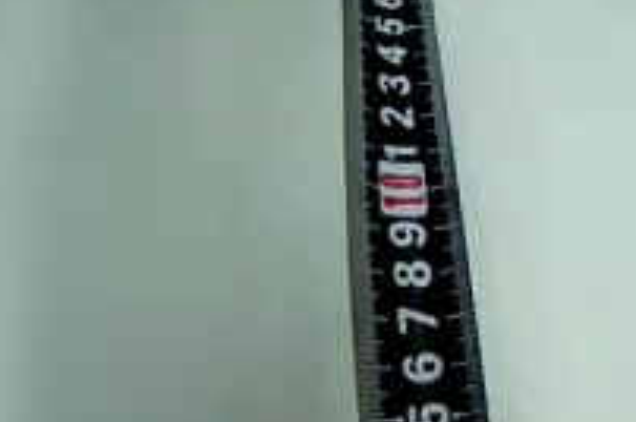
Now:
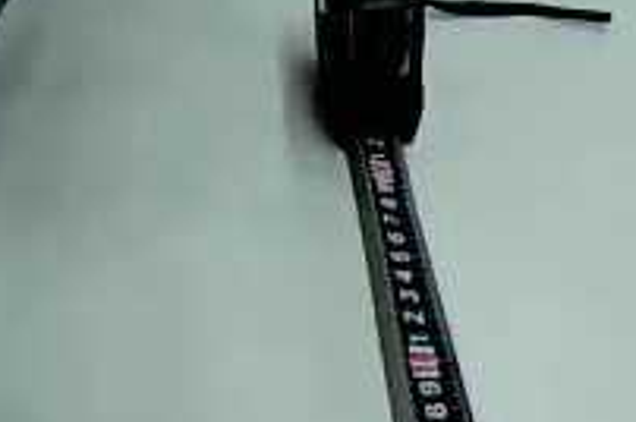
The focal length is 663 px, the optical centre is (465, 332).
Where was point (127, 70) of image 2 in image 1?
out of view
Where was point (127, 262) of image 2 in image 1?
[48, 63]
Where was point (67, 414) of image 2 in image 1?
out of view
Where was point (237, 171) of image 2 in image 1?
out of view
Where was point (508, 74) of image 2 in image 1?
out of view
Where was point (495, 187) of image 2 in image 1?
out of view
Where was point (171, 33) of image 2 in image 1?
out of view
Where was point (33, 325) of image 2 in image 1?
out of view
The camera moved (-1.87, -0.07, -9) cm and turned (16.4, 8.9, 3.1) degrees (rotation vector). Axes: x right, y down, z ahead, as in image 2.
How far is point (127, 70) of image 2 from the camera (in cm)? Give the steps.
In image 1: out of view, so can't triangulate
Depth by eye ≈ 31.8 cm
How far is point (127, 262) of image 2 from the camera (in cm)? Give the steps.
In image 1: (48, 63)
Lens distortion: too large to triangulate
Depth by eye ≈ 24.9 cm
